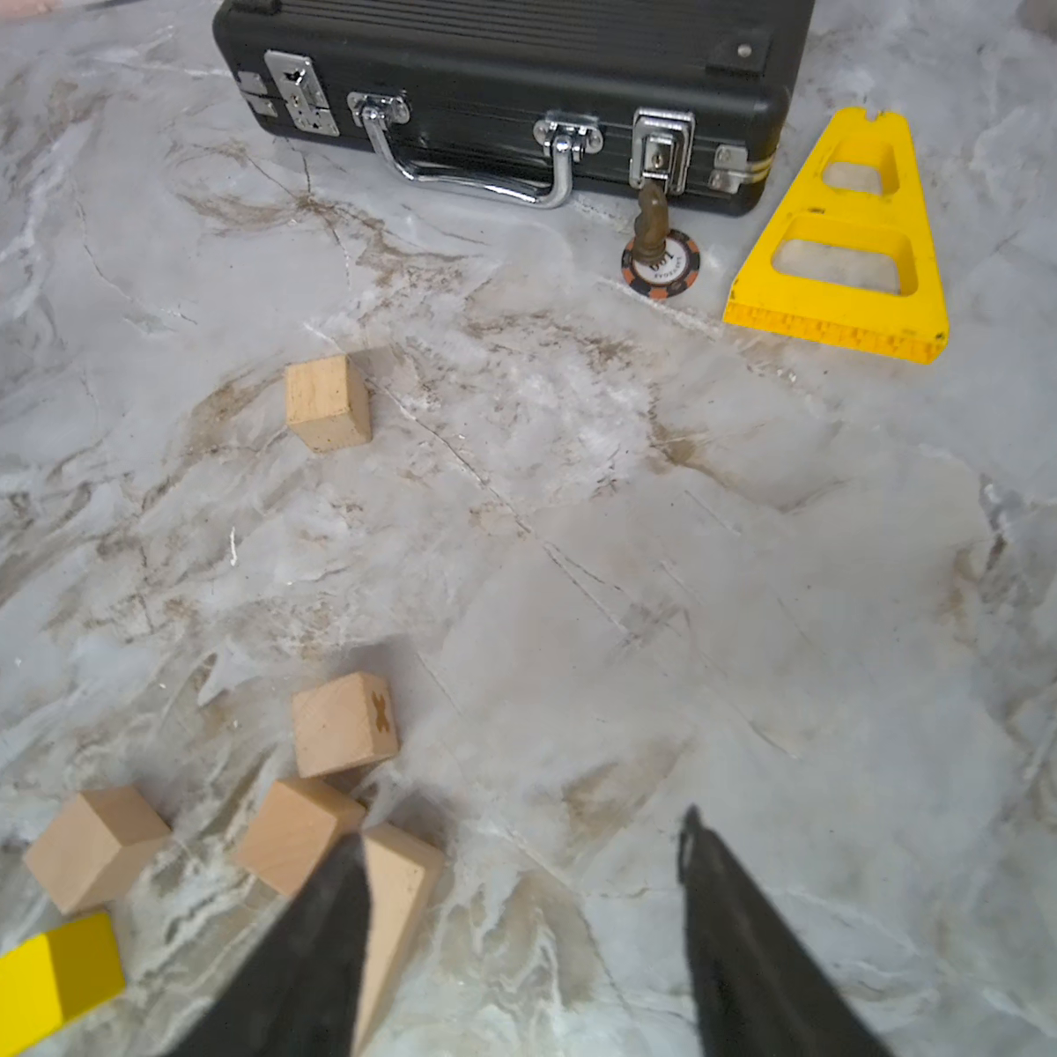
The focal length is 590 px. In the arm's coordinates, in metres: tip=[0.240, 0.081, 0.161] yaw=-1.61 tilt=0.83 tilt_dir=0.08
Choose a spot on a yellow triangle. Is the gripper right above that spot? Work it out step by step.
Yellow triangle: pixel (890, 324)
Spot straight below the gripper: (582, 803)
Error right in the picture ≈ 0.144 m
Error up in the picture ≈ 0.187 m
Picture right, in the arm's axes = (cos(yaw), sin(yaw)) = (cos(-1.61), sin(-1.61)) = (-0.039, -0.999)
Picture up, in the arm's axes = (-sin(yaw), cos(yaw)) = (0.999, -0.039)
Move = error right × picture right + error up × picture up = 0.144 × (-0.039, -0.999) + 0.187 × (0.999, -0.039) = (0.181, -0.151) m
Goal = tip + move = (0.240, 0.081) + (0.181, -0.151) = (0.421, -0.070) m
Distance to move = √(0.181² + (-0.151)²) = 0.236 m
Lined up (within 0.02 m)? 0.236 ≥ 0.02, so no
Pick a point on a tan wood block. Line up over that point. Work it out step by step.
Tan wood block: pixel (343, 713)
Spot straight below the gripper: (582, 803)
Error right in the picture ≈ -0.087 m
Error up in the picture ≈ 0.031 m
Picture right, in the arm's axes = (cos(yaw), sin(yaw)) = (cos(-1.61), sin(-1.61)) = (-0.039, -0.999)
Picture up, in the arm's axes = (-sin(yaw), cos(yaw)) = (0.999, -0.039)
Move = error right × picture right + error up × picture up = -0.087 × (-0.039, -0.999) + 0.031 × (0.999, -0.039) = (0.034, 0.086) m
Goal = tip + move = (0.240, 0.081) + (0.034, 0.086) = (0.274, 0.167) m
Distance to move = √(0.034² + 0.086²) = 0.092 m
Lined up already (within 0.02 m)? 0.092 ≥ 0.02, so no
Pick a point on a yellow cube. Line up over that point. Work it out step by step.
Yellow cube: pixel (56, 978)
Spot straight below the gripper: (582, 803)
Error right in the picture ≈ -0.183 m
Error up in the picture ≈ -0.053 m
Picture right, in the arm's axes = (cos(yaw), sin(yaw)) = (cos(-1.61), sin(-1.61)) = (-0.039, -0.999)
Picture up, in the arm's axes = (-sin(yaw), cos(yaw)) = (0.999, -0.039)
Move = error right × picture right + error up × picture up = -0.183 × (-0.039, -0.999) + (-0.053) × (0.999, -0.039) = (-0.046, 0.185) m
Goal = tip + move = (0.240, 0.081) + (-0.046, 0.185) = (0.194, 0.266) m
Distance to move = √((-0.046)² + 0.185²) = 0.191 m
Lined up already (within 0.02 m)? 0.191 ≥ 0.02, so no
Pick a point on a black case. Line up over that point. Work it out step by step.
Black case: pixel (484, 63)
Spot straight below the gripper: (582, 803)
Error right in the picture ≈ -0.034 m
Error up in the picture ≈ 0.303 m
Picture right, in the arm's axes = (cos(yaw), sin(yaw)) = (cos(-1.61), sin(-1.61)) = (-0.039, -0.999)
Picture up, in the arm's axes = (-sin(yaw), cos(yaw)) = (0.999, -0.039)
Move = error right × picture right + error up × picture up = -0.034 × (-0.039, -0.999) + 0.303 × (0.999, -0.039) = (0.304, 0.022) m
Goal = tip + move = (0.240, 0.081) + (0.304, 0.022) = (0.544, 0.103) m
Distance to move = √(0.304² + 0.022²) = 0.305 m
Lined up already (within 0.02 m)? 0.305 ≥ 0.02, so no
